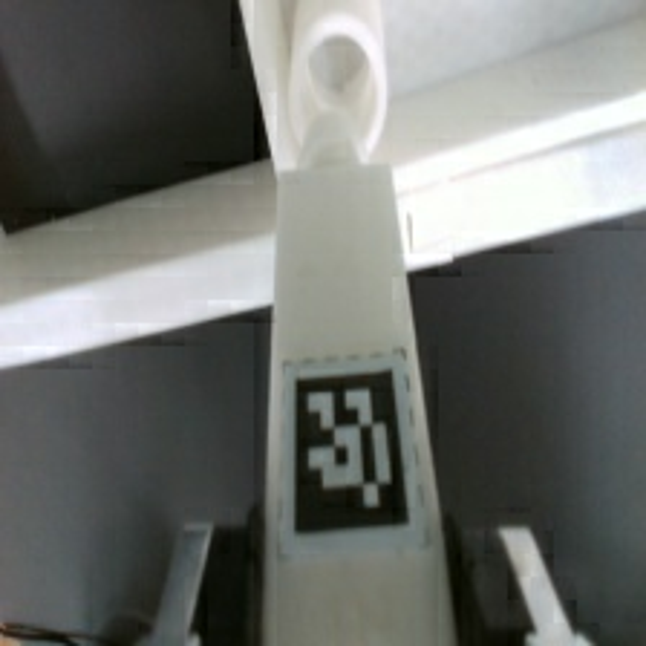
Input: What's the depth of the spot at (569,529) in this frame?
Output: ~0.306 metres.
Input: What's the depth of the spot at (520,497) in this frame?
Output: ~0.293 metres.
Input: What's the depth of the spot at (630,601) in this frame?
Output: ~0.346 metres.
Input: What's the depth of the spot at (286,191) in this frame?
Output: ~0.103 metres.
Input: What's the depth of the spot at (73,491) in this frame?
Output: ~0.302 metres.
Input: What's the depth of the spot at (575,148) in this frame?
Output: ~0.159 metres.
